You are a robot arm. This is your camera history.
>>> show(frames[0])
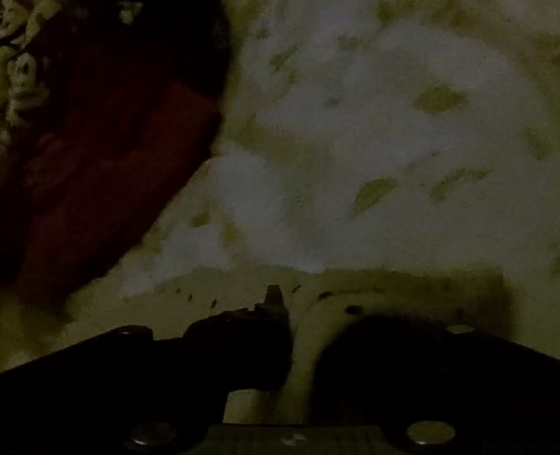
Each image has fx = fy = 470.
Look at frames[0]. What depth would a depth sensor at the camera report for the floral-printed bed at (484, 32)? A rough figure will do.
Approx. 0.34 meters.
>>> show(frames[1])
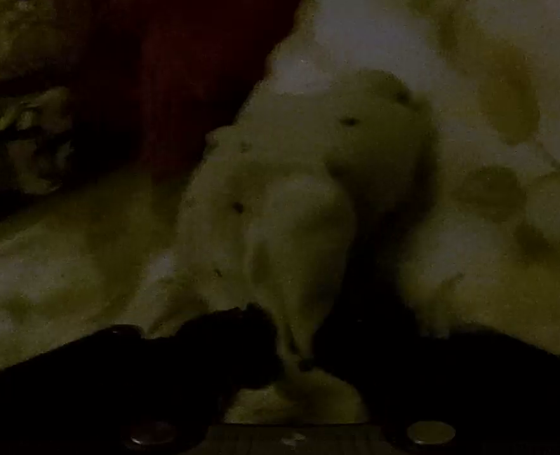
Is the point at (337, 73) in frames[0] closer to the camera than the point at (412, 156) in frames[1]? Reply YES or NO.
NO.
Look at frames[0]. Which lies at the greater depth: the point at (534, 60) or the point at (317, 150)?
The point at (317, 150).
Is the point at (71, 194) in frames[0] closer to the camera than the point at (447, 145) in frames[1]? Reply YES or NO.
NO.
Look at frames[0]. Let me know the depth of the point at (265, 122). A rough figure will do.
Approx. 0.46 meters.
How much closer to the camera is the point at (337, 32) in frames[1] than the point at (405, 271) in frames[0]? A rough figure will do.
0.06 meters.
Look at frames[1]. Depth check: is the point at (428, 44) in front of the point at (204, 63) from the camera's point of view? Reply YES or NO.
YES.
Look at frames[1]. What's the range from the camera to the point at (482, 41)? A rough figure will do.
Approx. 0.11 meters.
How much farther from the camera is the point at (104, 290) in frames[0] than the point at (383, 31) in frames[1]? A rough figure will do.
0.29 meters.
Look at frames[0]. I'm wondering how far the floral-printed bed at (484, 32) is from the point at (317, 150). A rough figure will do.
Approx. 0.17 meters.
